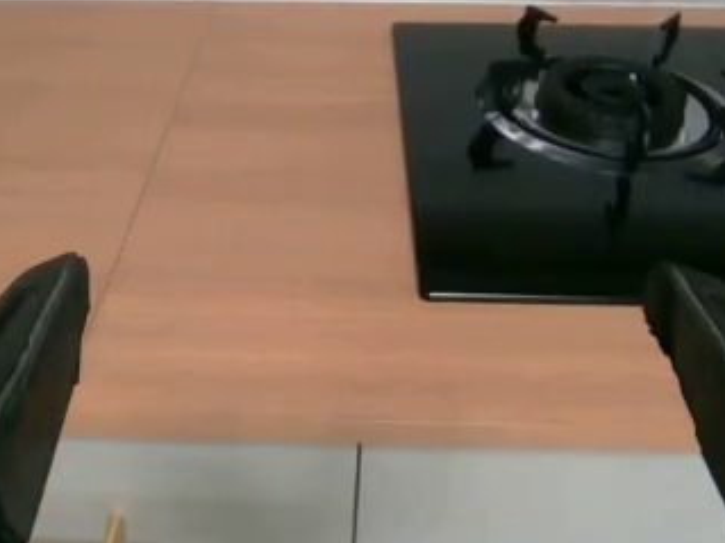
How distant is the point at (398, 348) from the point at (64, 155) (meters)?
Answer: 0.32 meters
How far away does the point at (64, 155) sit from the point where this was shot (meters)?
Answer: 0.58 meters
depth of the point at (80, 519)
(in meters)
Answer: 0.47 meters
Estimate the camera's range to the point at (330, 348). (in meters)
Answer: 0.43 meters
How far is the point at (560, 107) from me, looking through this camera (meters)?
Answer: 0.63 meters
